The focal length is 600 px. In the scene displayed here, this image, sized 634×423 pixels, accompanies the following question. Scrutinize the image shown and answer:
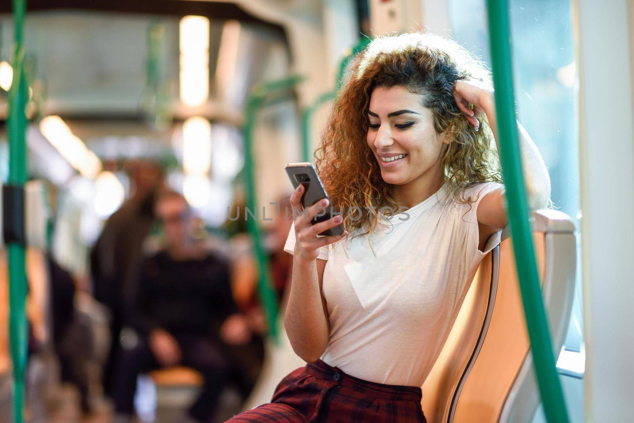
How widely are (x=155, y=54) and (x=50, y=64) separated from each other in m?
2.76

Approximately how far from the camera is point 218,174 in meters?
11.1

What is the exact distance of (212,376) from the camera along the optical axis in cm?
310

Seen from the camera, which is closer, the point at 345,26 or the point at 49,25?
the point at 345,26

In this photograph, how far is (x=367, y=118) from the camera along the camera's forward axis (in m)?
1.29

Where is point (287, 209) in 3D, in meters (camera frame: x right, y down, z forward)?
(-0.08, -0.01, 1.56)

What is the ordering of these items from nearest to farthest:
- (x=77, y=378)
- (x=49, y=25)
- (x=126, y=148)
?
(x=77, y=378) → (x=49, y=25) → (x=126, y=148)

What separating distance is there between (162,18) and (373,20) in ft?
4.10

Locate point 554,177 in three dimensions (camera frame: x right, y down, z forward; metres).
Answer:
(0.52, -0.07, 1.33)

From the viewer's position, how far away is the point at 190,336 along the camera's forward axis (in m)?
3.25

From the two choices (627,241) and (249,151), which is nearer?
(627,241)

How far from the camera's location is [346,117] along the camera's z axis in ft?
4.25

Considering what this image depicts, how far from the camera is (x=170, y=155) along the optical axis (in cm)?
880

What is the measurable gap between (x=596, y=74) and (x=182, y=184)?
10.4 metres

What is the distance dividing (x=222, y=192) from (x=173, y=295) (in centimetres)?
912

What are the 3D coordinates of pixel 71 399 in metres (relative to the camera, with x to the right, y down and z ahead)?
(-1.72, 1.32, 4.23)

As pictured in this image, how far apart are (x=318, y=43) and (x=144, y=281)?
1578mm

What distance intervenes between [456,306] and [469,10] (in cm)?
113

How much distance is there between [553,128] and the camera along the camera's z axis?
1.35 m

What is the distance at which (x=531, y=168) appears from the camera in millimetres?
1021

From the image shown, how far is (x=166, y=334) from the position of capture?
3174mm

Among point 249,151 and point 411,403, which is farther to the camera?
point 249,151

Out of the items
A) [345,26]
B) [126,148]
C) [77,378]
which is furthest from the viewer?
[126,148]
